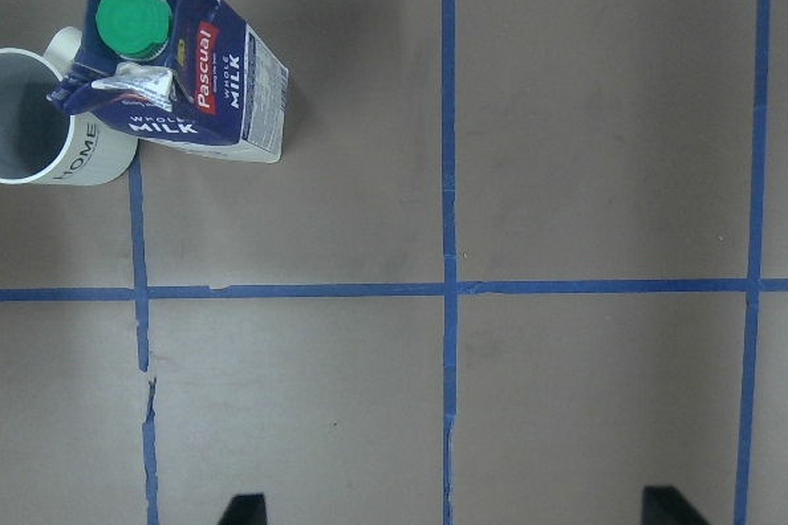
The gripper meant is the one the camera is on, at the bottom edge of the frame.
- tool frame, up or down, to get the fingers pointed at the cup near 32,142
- Up.
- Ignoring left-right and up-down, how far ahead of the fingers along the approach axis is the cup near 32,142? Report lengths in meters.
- About 0.309 meters.
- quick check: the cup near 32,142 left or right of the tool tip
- Left.
